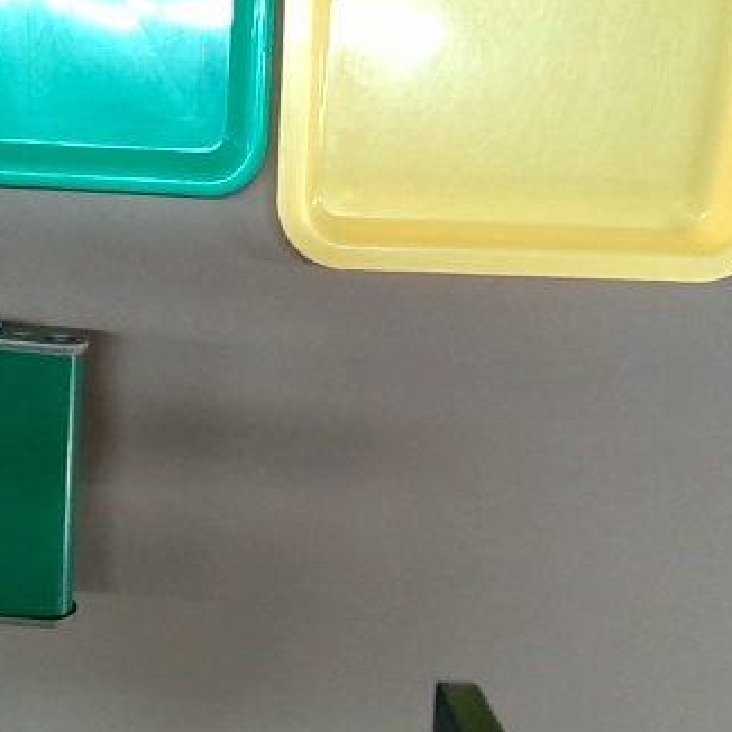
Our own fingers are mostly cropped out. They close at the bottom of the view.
Given the gripper's current pointing direction, how far ahead of the fingertips is the yellow tray at 549,48? About 31.0 cm.
Given the gripper's current pointing direction, how far ahead of the fingertips is the green tray at 5,14? About 30.9 cm.
Report the horizontal and vertical correction that brings the gripper in line with the yellow tray at 549,48. Right 17.3 cm, up 20.2 cm.
Is the target, the green tray at 5,14, left or right of where the fingers are? Left.
